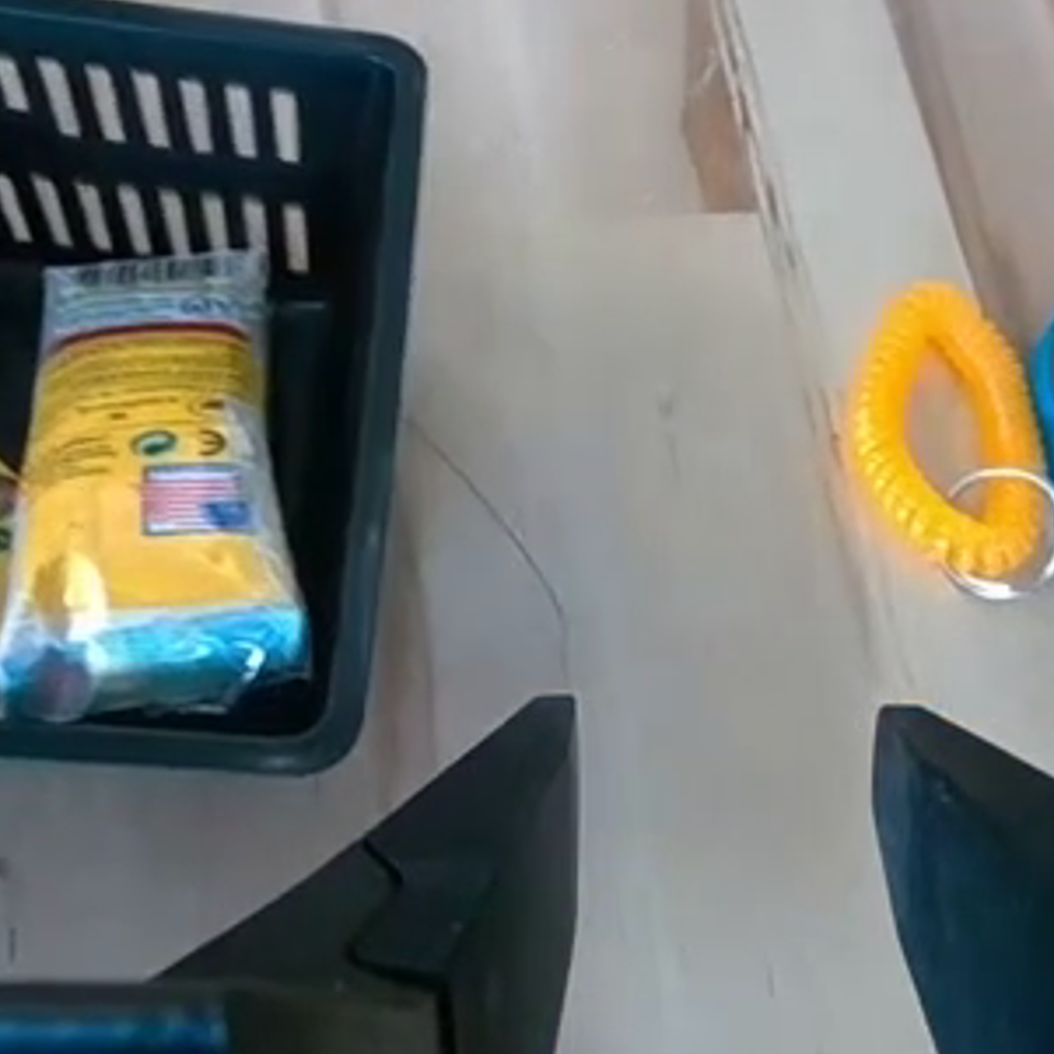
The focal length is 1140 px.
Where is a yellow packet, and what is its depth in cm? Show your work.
Location: (152, 621)
Edges: (23, 499), (271, 476)
Apparent span = √((271 − 23)² + (499 − 476)²) = 249 px
True span ≈ 3.0 cm
Depth = focal length × true span ÷ apparent span = 1140 × 3.0 ÷ 249 = 13.7 cm
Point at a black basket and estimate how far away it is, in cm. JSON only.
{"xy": [75, 127], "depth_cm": 17.8}
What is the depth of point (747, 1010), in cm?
18.1
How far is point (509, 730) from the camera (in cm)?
9.9
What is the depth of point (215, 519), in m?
0.140
